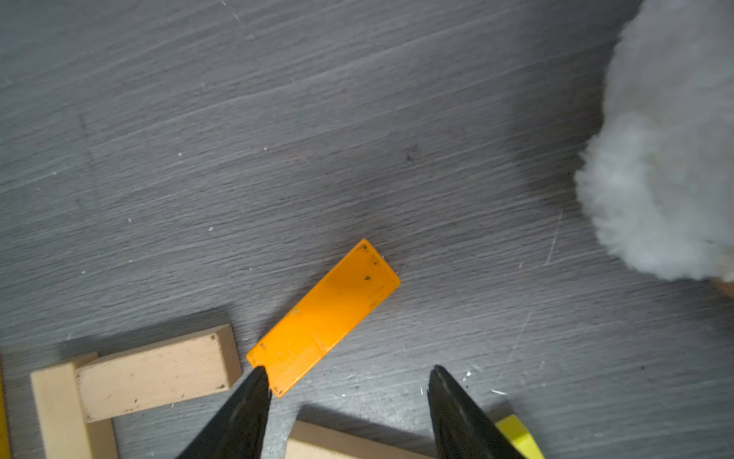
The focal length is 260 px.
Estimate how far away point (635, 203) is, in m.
0.10
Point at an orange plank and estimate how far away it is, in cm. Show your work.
Position in the image: (363, 279)
Opposite edges: (303, 298), (341, 339)
Apparent size = √((341 − 303)² + (339 − 298)²) = 56 px
Actual size ≈ 2.8 cm
Depth = focal length × actual size / apparent size = 260 × 2.8 / 56 = 13.0 cm
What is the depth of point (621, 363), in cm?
13.0
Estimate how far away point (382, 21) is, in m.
0.15
